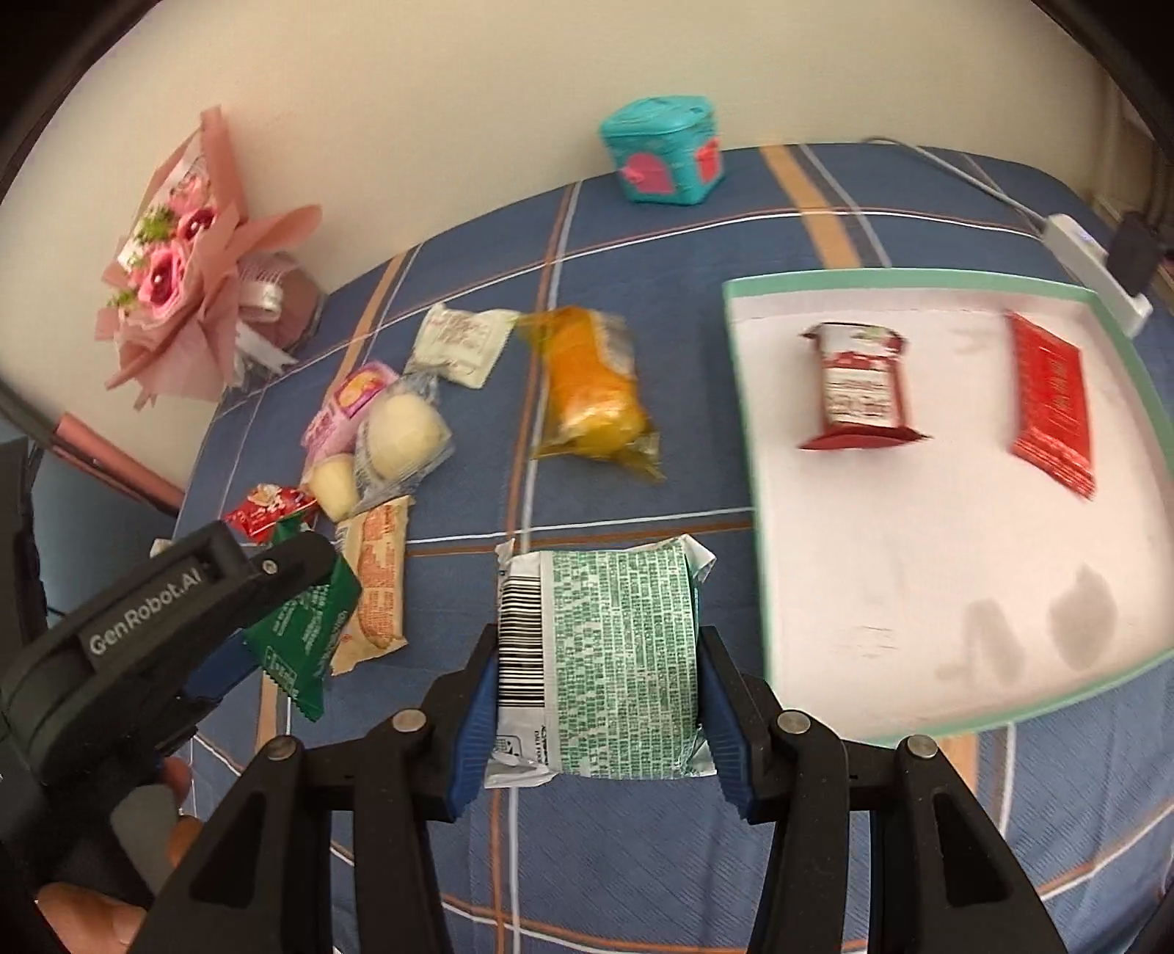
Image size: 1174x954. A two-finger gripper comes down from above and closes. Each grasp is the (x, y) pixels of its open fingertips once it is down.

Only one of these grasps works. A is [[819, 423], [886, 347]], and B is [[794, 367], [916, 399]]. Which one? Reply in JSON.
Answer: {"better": "B", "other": "finger_hits_object"}

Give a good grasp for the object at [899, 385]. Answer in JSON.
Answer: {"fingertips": [[797, 393], [916, 406]]}

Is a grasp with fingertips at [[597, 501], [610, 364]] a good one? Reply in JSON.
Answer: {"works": false, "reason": "finger_hits_object"}

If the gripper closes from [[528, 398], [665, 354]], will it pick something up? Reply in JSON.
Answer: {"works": true}

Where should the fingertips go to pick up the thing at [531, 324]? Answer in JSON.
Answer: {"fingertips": [[544, 409], [657, 371]]}

